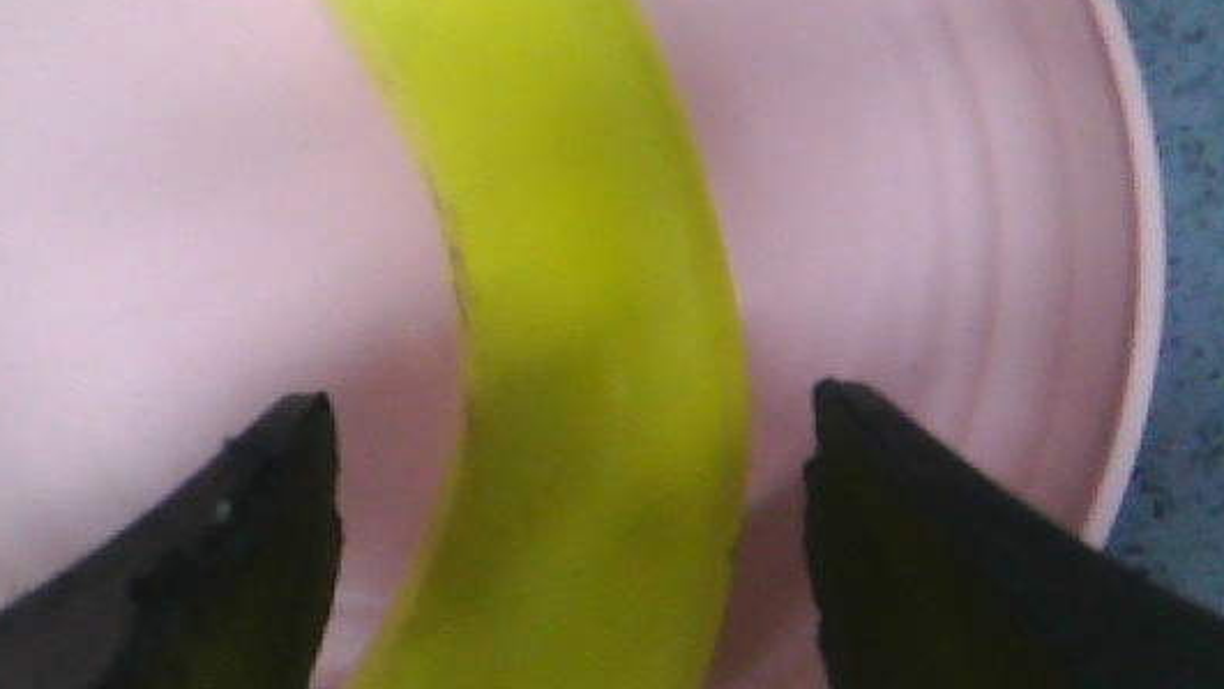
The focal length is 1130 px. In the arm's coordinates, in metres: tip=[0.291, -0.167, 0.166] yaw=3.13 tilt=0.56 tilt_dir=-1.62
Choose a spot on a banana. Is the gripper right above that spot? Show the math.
Banana: pixel (538, 660)
Going straight down, the gripper lands at: (552, 506)
Offset right in the image ≈ -0.002 m
Offset up in the image ≈ -0.018 m
Image right, in the arm's axes = (cos(yaw), sin(yaw)) = (cos(3.13), sin(3.13)) = (-1.000, 0.012)
Image up, in the arm's axes = (-sin(yaw), cos(yaw)) = (-0.012, -1.000)
Move = offset right * image right + offset up * image up = -0.002 * (-1.000, 0.012) + (-0.018) * (-0.012, -1.000) = (0.002, 0.018) m
New position = tip + move = (0.291, -0.167) + (0.002, 0.018) = (0.293, -0.149) m
Length of the move = sqrt(0.002^2 + 0.018^2) = 0.018 m
Lined up (within 0.02 m)? 0.018 < 0.02, so yes
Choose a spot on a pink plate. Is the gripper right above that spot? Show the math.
Pink plate: pixel (130, 213)
Going straight down, the gripper lands at: (552, 506)
Offset right in the image ≈ -0.062 m
Offset up in the image ≈ 0.039 m
Image right, in the arm's axes = (cos(yaw), sin(yaw)) = (cos(3.13), sin(3.13)) = (-1.000, 0.012)
Image up, in the arm's axes = (-sin(yaw), cos(yaw)) = (-0.012, -1.000)
Move = offset right * image right + offset up * image up = -0.062 * (-1.000, 0.012) + 0.039 * (-0.012, -1.000) = (0.062, -0.040) m
New position = tip + move = (0.291, -0.167) + (0.062, -0.040) = (0.353, -0.207) m
Length of the move = sqrt(0.062^2 + (-0.040)^2) = 0.074 m
Lined up (within 0.02 m)? 0.074 >= 0.02, so no
